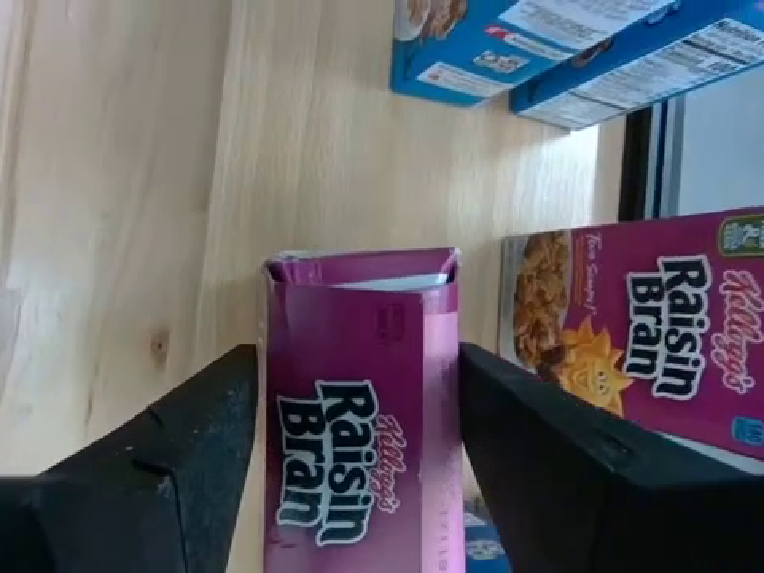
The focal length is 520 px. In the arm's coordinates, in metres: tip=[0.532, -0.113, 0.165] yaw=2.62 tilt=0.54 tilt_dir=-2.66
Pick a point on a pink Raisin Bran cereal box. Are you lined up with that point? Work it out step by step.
Pink Raisin Bran cereal box: at (362, 390)
Where the gripper would land: (367, 370)
Gap right in the picture ≈ -0.007 m
Gap up in the picture ≈ -0.002 m
Picture right, in the arm's axes = (cos(yaw), sin(yaw)) = (cos(2.62), sin(2.62)) = (-0.867, 0.498)
Picture up, in the arm's axes = (-sin(yaw), cos(yaw)) = (-0.498, -0.867)
Move = gap right · picture right + gap up · picture up = -0.007 · (-0.867, 0.498) + (-0.002) · (-0.498, -0.867) = (0.007, -0.002) m
New position = tip + move = (0.532, -0.113) + (0.007, -0.002) = (0.539, -0.115) m
Distance to move = √(0.007² + (-0.002)²) = 0.007 m
Lined up (within 0.02 m)? 0.007 < 0.02, so yes
